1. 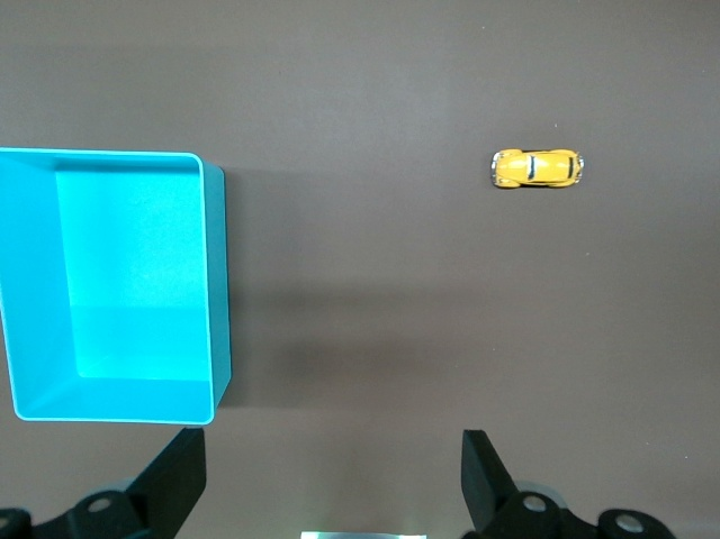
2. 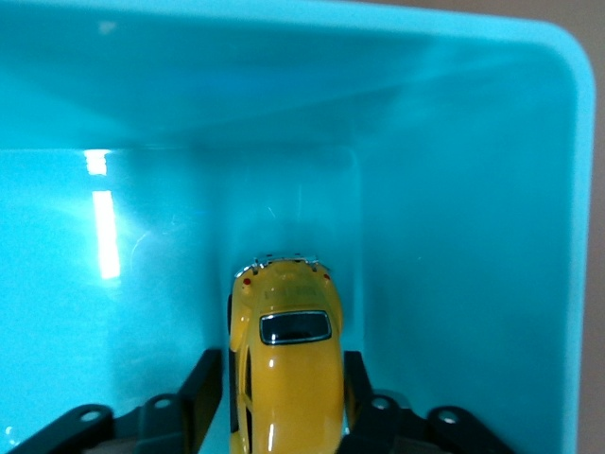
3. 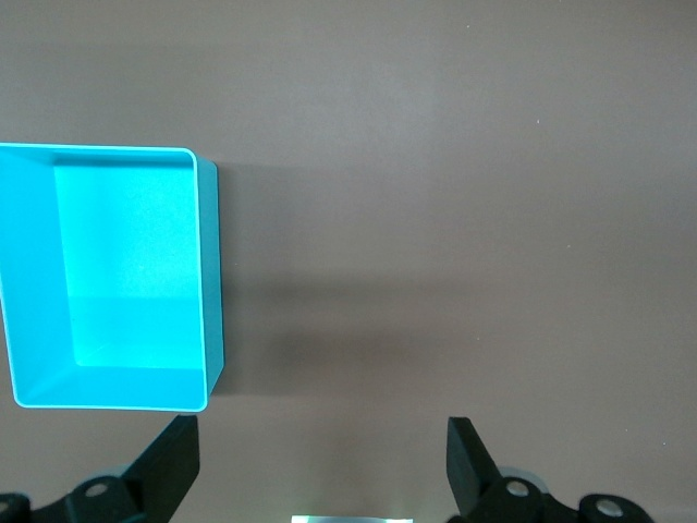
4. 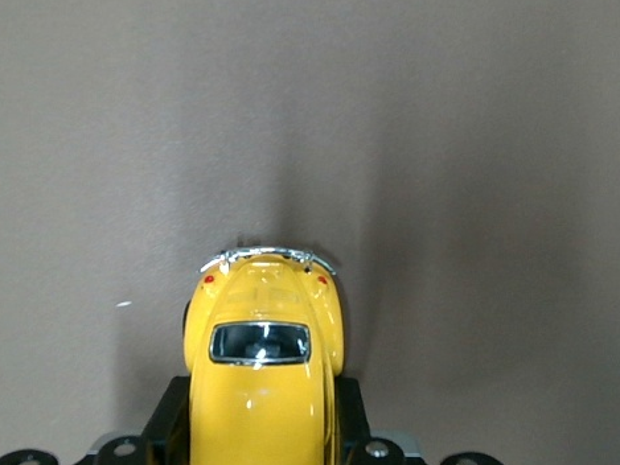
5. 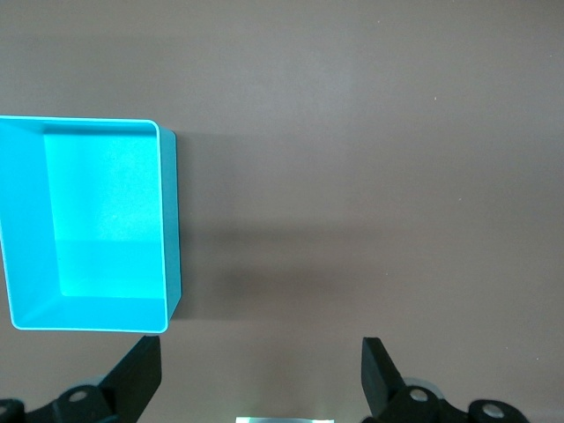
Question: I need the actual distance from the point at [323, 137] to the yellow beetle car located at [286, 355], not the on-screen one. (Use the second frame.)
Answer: Around 8.4 cm.

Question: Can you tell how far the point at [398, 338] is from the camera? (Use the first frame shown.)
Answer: The camera is 60.3 cm from the point at [398, 338].

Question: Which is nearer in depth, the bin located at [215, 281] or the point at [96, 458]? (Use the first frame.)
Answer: The bin located at [215, 281] sits closer.

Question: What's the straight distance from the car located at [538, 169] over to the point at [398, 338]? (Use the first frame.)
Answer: Roughly 28.3 cm.

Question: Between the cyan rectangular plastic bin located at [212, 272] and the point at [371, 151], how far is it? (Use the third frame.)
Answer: Straight line: 25.9 cm.

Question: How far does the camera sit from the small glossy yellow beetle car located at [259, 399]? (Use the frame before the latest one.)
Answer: That's 13.3 cm.

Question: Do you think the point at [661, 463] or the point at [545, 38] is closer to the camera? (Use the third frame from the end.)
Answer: Going with the point at [545, 38].

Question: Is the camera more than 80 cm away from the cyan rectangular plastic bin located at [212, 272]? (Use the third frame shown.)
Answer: No.

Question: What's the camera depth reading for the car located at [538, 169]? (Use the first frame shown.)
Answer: Roughly 53.4 cm.

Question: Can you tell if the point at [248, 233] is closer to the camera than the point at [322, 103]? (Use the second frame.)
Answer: No.

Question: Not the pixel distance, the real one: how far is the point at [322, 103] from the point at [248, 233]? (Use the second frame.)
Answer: roughly 6.7 cm

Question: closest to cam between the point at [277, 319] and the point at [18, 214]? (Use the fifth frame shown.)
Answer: The point at [18, 214] is in front.

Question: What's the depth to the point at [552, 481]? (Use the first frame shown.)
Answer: Somewhere near 64.6 cm.

